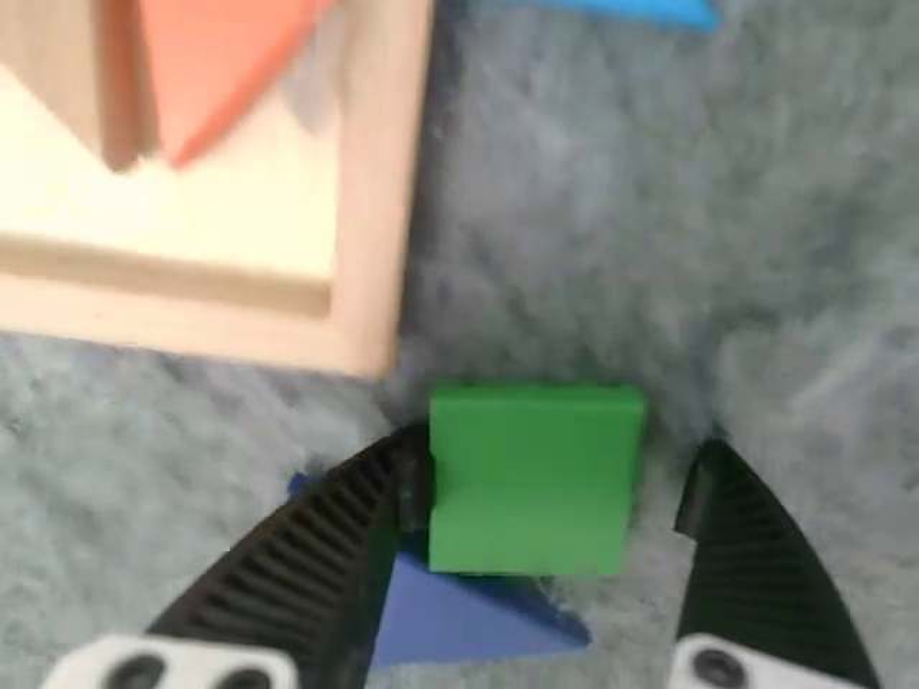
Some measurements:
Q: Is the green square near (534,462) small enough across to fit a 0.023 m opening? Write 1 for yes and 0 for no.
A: 0
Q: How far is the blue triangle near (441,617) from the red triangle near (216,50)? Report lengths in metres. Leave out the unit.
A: 0.109
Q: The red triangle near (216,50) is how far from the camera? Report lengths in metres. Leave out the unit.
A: 0.086
